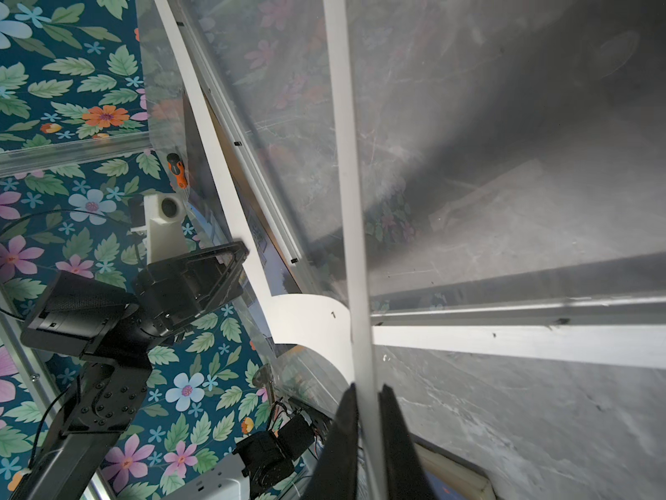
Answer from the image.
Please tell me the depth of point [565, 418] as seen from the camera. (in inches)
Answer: Somewhere near 6.1 inches.
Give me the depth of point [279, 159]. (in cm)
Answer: Estimated at 30.3 centimetres.
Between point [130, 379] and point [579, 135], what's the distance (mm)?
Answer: roughly 436 millimetres
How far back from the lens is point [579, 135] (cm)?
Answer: Point [579, 135] sits about 10.3 centimetres away.
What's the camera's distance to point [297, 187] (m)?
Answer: Close to 0.297 metres.
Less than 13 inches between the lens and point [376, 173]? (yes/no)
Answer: Yes
